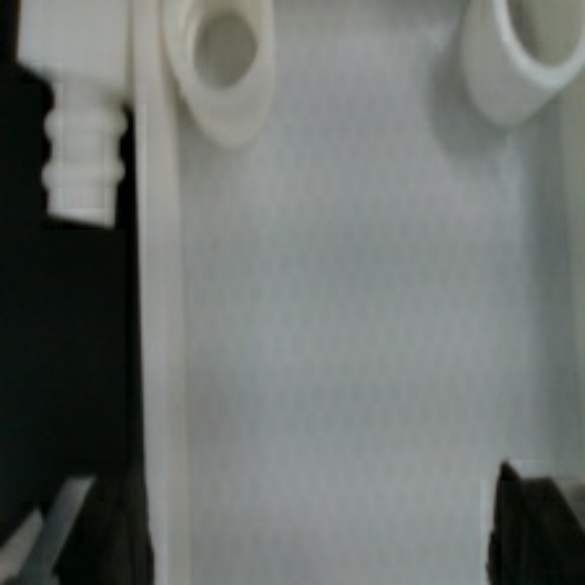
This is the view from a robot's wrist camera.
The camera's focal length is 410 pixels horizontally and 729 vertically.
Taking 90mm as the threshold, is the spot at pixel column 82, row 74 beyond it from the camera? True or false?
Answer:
True.
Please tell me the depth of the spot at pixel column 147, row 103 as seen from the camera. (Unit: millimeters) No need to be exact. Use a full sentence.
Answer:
The spot at pixel column 147, row 103 is at a depth of 127mm.
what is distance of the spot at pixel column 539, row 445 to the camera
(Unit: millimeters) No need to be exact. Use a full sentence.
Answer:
Looking through the camera, the spot at pixel column 539, row 445 is about 169mm away.
